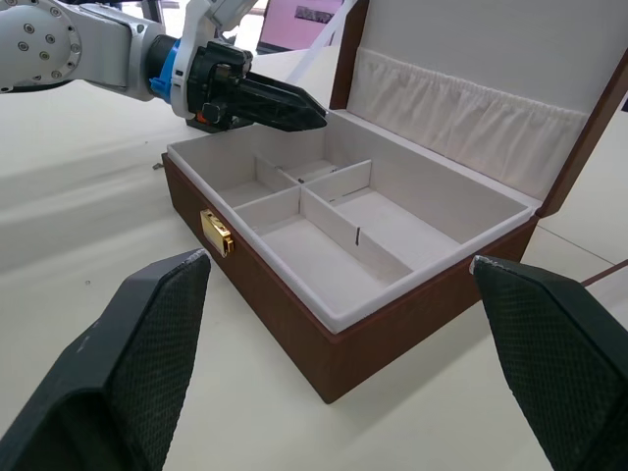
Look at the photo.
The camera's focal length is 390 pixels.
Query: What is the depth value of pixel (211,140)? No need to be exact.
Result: 32 cm
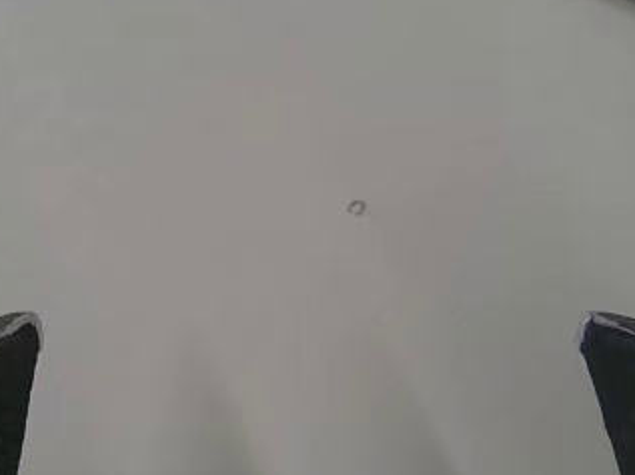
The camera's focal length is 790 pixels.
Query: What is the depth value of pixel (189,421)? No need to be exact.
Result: 15 cm
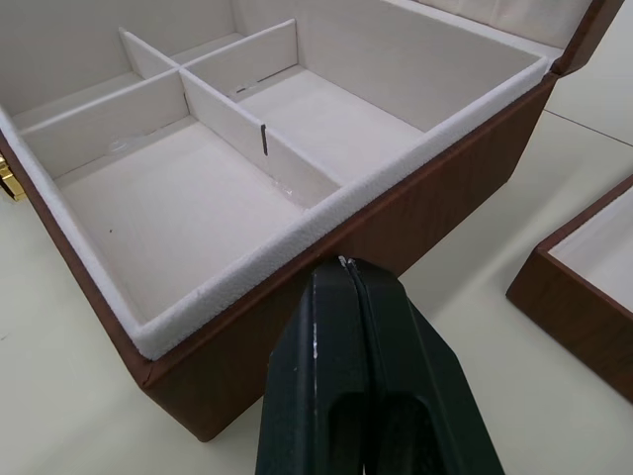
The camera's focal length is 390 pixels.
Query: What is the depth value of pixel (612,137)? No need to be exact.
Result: 20 cm
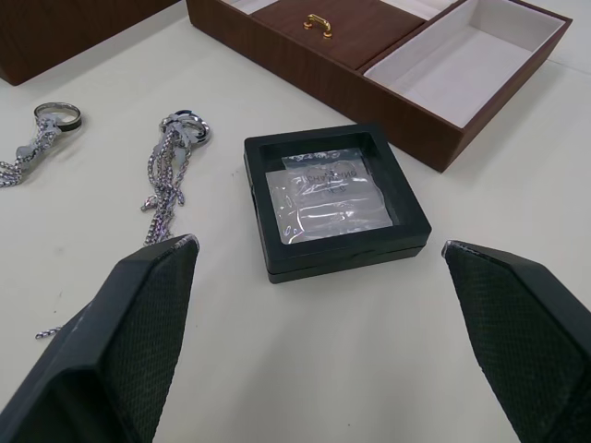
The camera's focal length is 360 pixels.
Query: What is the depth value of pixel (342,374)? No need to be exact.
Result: 13 cm
